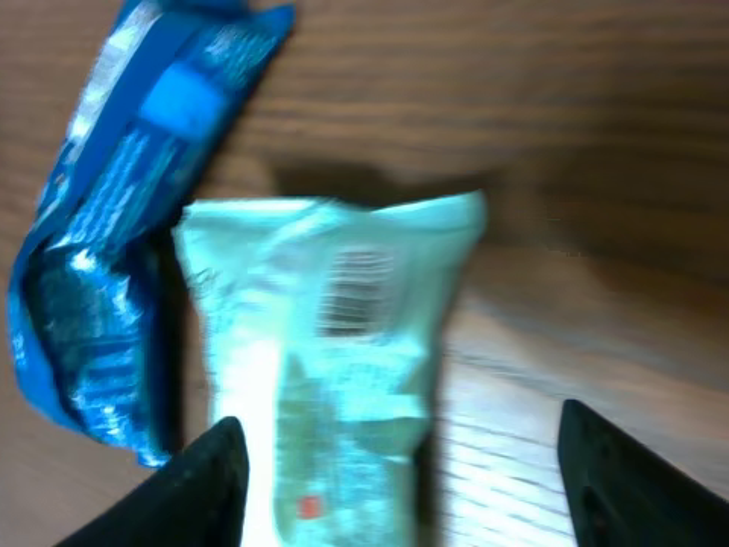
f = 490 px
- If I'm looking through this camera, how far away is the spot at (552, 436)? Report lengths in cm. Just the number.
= 13.2
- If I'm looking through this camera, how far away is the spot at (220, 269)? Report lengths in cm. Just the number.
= 13.2
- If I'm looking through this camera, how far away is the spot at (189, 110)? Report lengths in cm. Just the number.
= 15.5
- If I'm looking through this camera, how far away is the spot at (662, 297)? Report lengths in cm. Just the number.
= 11.7
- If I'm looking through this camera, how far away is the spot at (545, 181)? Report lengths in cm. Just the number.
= 12.8
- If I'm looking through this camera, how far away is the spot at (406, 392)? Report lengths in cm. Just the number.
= 13.2
